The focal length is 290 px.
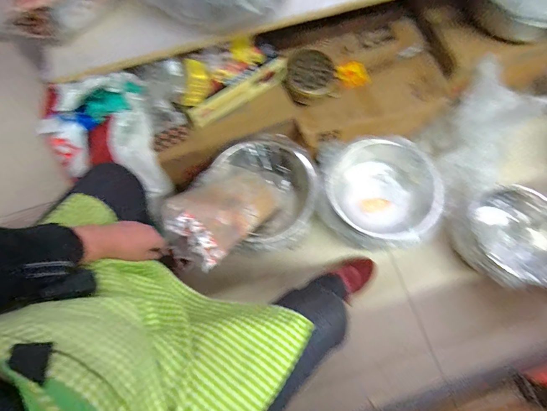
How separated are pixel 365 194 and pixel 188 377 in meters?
0.74

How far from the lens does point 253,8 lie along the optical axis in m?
0.54

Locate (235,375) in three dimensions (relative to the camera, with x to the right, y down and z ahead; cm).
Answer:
(-5.1, 23.0, 39.6)

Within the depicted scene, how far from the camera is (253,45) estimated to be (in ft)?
2.52

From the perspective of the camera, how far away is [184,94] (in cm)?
69.1

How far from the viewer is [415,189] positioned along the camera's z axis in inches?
34.87

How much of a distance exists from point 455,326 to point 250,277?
62.5 cm

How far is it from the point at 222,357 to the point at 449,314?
77.5cm

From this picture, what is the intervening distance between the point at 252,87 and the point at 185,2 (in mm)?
312

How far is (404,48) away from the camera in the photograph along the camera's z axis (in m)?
0.98

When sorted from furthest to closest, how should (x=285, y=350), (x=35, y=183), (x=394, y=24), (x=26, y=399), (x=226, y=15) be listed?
(x=35, y=183)
(x=394, y=24)
(x=226, y=15)
(x=285, y=350)
(x=26, y=399)

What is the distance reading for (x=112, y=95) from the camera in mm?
644

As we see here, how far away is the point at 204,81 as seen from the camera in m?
0.68

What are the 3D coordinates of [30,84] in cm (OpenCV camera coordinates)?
(-89.7, -44.8, 108.7)

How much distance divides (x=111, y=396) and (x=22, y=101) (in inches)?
50.14

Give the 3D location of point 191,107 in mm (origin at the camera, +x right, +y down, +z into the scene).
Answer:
(-206, -246, 740)

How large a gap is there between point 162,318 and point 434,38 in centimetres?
112.8

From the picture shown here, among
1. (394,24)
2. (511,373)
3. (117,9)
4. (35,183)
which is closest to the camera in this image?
(117,9)

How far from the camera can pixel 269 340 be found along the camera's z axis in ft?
1.38

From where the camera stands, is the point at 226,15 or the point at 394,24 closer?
the point at 226,15

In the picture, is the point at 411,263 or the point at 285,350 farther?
the point at 411,263

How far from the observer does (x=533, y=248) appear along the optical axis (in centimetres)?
80.8
